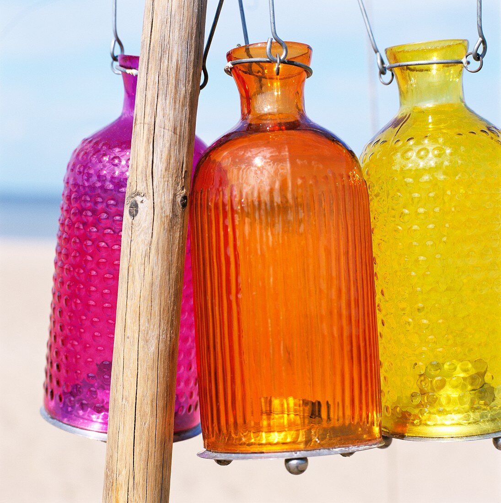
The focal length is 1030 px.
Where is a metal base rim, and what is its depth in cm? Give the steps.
Pixel: (285, 454)
Edges: (199, 457), (384, 443)
Span in pixels = sqrt((384 - 199)^2 + (457 - 443)^2) = 186 px
Actual span: about 9.6 cm
Depth = focal length * actual span / span in pixels = 1030 * 9.6 / 186 = 53.2 cm
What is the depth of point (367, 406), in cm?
55.6
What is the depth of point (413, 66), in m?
0.595
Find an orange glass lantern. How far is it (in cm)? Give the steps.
Pixel: (283, 277)
Edges: (265, 45), (292, 471)
Span in pixels = sqrt((292 - 265)^2 + (471 - 45)^2) = 427 px
Actual span: about 22.5 cm
Depth = focal length * actual span / span in pixels = 1030 * 22.5 / 427 = 54.3 cm
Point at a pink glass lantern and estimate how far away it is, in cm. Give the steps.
Pixel: (99, 285)
Edges: (102, 438), (120, 55)
Span in pixels = sqrt((120 - 102)^2 + (438 - 55)^2) = 383 px
Actual span: about 23.2 cm
Depth = focal length * actual span / span in pixels = 1030 * 23.2 / 383 = 62.4 cm
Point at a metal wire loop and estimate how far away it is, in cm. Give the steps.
Pixel: (268, 61)
Edges: (227, 64), (312, 70)
Span in pixels = sqrt((312 - 227)^2 + (70 - 64)^2) = 85 px
Actual span: about 4.6 cm
Depth = focal length * actual span / span in pixels = 1030 * 4.6 / 85 = 55.7 cm
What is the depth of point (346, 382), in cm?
54.8
